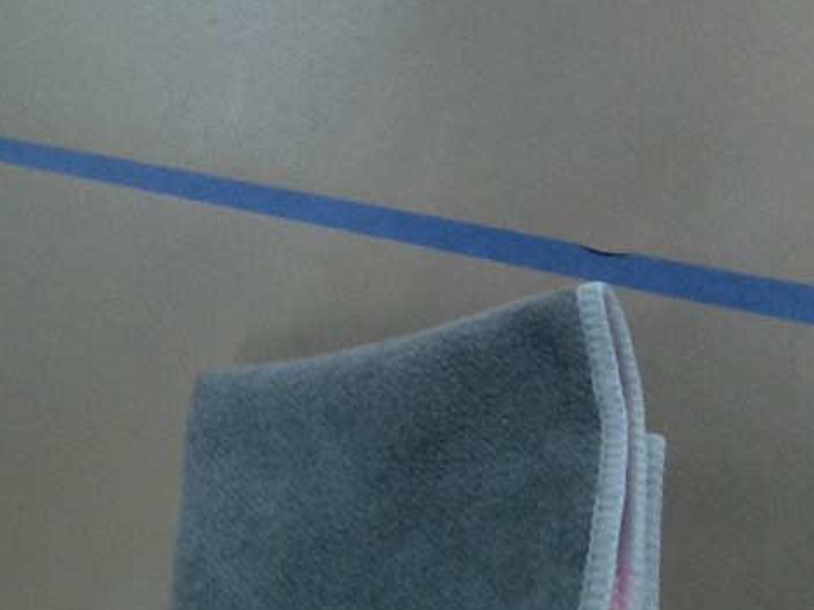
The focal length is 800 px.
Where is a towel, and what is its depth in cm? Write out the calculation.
Location: (420, 513)
Edge pixels: (181, 500), (660, 500)
Span in the image = 660 - 181 = 479 px
True span ≈ 13.1 cm
Distance from the camera = focal length · true span / span in the image = 800 · 13.1 / 479 = 21.9 cm
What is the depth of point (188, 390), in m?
0.254
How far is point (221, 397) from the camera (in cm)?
22.8
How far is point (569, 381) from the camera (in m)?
0.194
